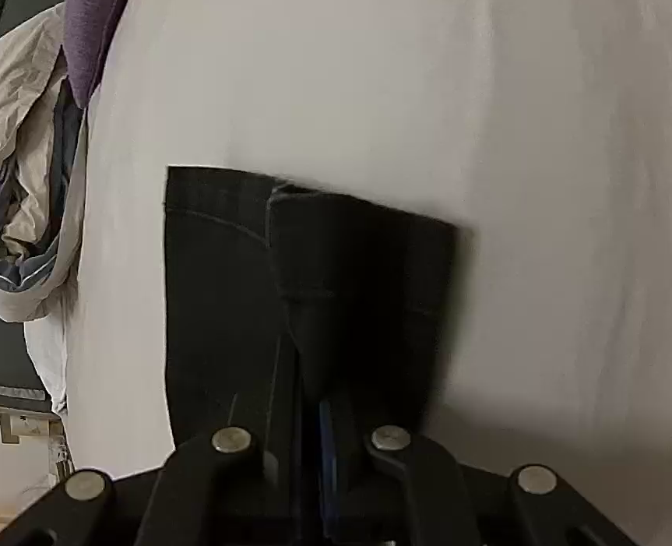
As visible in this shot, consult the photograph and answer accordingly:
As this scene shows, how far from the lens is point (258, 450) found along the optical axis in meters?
0.08

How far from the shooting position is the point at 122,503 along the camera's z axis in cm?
6.7

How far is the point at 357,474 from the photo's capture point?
0.08 meters

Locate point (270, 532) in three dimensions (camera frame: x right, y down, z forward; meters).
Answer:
(-0.010, 0.042, 0.070)

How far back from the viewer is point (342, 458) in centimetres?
8.0

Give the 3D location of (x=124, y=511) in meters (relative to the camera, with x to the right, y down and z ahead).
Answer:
(-0.033, 0.039, 0.066)

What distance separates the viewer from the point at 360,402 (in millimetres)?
97

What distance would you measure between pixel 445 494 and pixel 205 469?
0.04 metres

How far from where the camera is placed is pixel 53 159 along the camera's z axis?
1077 mm

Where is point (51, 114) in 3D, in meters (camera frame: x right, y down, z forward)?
(-0.774, -0.420, 1.097)

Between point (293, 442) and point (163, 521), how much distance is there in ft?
0.10

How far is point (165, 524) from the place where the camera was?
0.06 meters

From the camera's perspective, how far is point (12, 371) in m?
1.79

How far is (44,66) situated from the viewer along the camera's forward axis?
1109mm

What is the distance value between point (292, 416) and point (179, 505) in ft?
0.11
